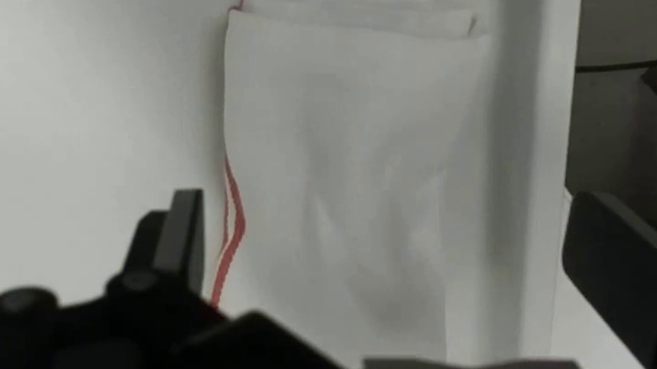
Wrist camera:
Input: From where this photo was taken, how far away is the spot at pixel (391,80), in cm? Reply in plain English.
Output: In this image, the depth of the spot at pixel (391,80) is roughly 26.6 centimetres.
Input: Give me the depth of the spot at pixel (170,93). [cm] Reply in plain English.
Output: The z-distance from the camera to the spot at pixel (170,93) is 27.6 centimetres.
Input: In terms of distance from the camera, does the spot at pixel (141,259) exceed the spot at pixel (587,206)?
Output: no
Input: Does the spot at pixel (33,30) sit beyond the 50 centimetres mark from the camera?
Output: no
